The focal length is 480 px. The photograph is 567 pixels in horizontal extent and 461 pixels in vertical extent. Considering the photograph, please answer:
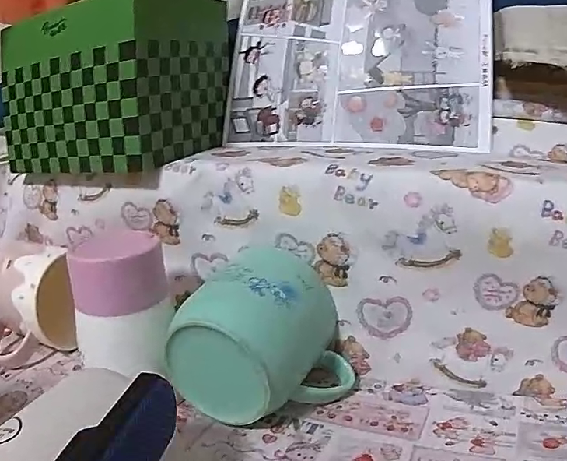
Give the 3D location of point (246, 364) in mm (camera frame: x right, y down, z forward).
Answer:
(-21, 73, 255)

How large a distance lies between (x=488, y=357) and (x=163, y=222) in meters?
0.25

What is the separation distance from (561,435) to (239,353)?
7.89 inches

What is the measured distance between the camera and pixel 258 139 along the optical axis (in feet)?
1.36

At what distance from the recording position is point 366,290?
0.31 meters

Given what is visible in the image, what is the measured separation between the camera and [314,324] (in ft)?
0.97

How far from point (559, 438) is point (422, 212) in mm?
166

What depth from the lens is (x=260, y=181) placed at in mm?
316

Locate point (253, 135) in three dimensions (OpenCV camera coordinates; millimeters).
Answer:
(-28, -83, 416)

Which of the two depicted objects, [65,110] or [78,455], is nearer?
[78,455]

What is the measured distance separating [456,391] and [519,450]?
0.237 ft

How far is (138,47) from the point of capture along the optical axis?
0.31m

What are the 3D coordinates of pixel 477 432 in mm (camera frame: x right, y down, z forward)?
(114, 125, 257)

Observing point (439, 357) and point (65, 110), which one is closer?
point (439, 357)

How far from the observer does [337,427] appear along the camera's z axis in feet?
0.91

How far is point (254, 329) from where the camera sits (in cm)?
25.8

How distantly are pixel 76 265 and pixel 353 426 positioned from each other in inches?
7.74

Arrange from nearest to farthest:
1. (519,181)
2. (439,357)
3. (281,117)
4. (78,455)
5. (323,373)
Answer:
1. (78,455)
2. (519,181)
3. (439,357)
4. (323,373)
5. (281,117)

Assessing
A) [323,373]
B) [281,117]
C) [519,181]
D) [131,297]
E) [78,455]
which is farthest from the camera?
[281,117]

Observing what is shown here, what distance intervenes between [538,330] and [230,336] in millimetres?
191

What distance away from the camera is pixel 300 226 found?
31.2 centimetres

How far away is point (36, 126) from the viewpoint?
0.37m

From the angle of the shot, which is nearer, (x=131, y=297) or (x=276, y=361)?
(x=276, y=361)
